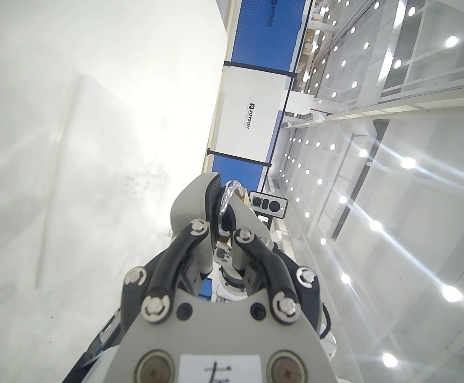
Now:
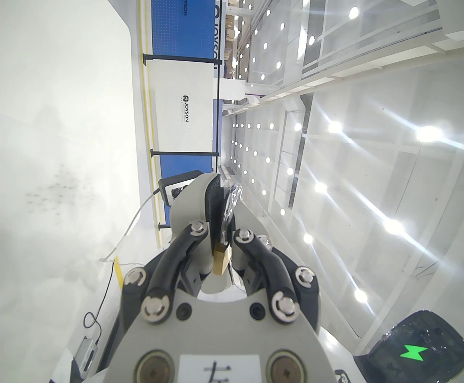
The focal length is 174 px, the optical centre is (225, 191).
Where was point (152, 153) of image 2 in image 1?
[208, 152]
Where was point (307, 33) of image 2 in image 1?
[393, 56]
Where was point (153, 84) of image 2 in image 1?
[224, 88]
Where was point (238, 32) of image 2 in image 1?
[317, 46]
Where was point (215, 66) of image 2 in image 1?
[288, 79]
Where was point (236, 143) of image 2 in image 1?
[289, 157]
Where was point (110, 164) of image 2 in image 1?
[186, 160]
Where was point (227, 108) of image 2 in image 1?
[288, 120]
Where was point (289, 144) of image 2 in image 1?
[349, 170]
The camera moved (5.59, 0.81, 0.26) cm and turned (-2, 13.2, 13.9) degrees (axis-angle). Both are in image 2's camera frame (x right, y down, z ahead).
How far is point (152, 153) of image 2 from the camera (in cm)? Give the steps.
Match in image 1: (208, 152)
Lens distortion: small
Corrected for the turn = (208, 152) rotated by (2, -13.2, -13.9) degrees = (155, 154)
Parallax in x = 155 - 152 = 3 px, too small to triangulate
Depth ~ 292.2 cm
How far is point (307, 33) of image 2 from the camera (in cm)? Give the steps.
Match in image 1: (393, 56)
Lens distortion: too large to triangulate
Depth ~ 426.0 cm
